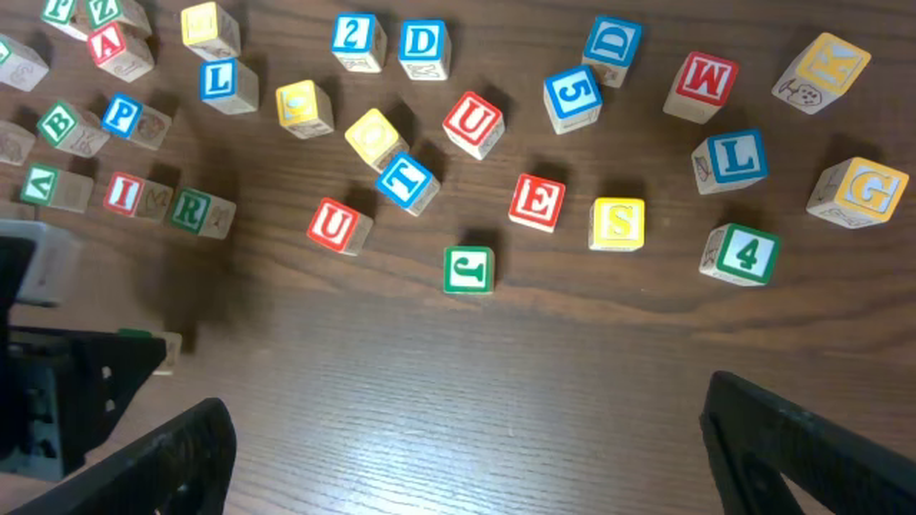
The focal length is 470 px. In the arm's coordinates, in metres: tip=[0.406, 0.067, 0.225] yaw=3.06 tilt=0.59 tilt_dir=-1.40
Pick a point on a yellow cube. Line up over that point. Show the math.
Yellow cube: at (619, 213)
Going straight down, the gripper lands at: (510, 353)
Gap right in the image ≈ 0.070 m
Gap up in the image ≈ 0.088 m
Image right, in the arm's axes = (cos(yaw), sin(yaw)) = (cos(3.06), sin(3.06)) = (-0.997, 0.082)
Image up, in the arm's axes = (-sin(yaw), cos(yaw)) = (-0.082, -0.997)
Move = gap right · image right + gap up · image up = 0.070 · (-0.997, 0.082) + 0.088 · (-0.082, -0.997) = (-0.077, -0.082) m
Goal = tip + move = (0.406, 0.067) + (-0.077, -0.082) = (0.329, -0.015) m
Distance to move = √((-0.077)² + (-0.082)²) = 0.112 m
Lined up already (within 0.02 m)? 0.112 ≥ 0.02, so no
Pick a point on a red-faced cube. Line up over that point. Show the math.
Red-faced cube: at (536, 206)
Going straight down, the gripper lands at: (510, 353)
Gap right in the image ≈ 0.019 m
Gap up in the image ≈ 0.095 m
Image right, in the arm's axes = (cos(yaw), sin(yaw)) = (cos(3.06), sin(3.06)) = (-0.997, 0.082)
Image up, in the arm's axes = (-sin(yaw), cos(yaw)) = (-0.082, -0.997)
Move = gap right · image right + gap up · image up = 0.019 · (-0.997, 0.082) + 0.095 · (-0.082, -0.997) = (-0.027, -0.093) m
Goal = tip + move = (0.406, 0.067) + (-0.027, -0.093) = (0.379, -0.026) m
Distance to move = √((-0.027)² + (-0.093)²) = 0.097 m
Lined up already (within 0.02 m)? 0.097 ≥ 0.02, so no
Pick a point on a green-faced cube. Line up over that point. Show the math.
Green-faced cube: at (742, 248)
Going straight down, the gripper lands at: (510, 353)
Gap right in the image ≈ 0.139 m
Gap up in the image ≈ 0.066 m
Image right, in the arm's axes = (cos(yaw), sin(yaw)) = (cos(3.06), sin(3.06)) = (-0.997, 0.082)
Image up, in the arm's axes = (-sin(yaw), cos(yaw)) = (-0.082, -0.997)
Move = gap right · image right + gap up · image up = 0.139 · (-0.997, 0.082) + 0.066 · (-0.082, -0.997) = (-0.144, -0.054) m
Goal = tip + move = (0.406, 0.067) + (-0.144, -0.054) = (0.262, 0.013) m
Distance to move = √((-0.144)² + (-0.054)²) = 0.154 m
Lined up already (within 0.02 m)? 0.154 ≥ 0.02, so no
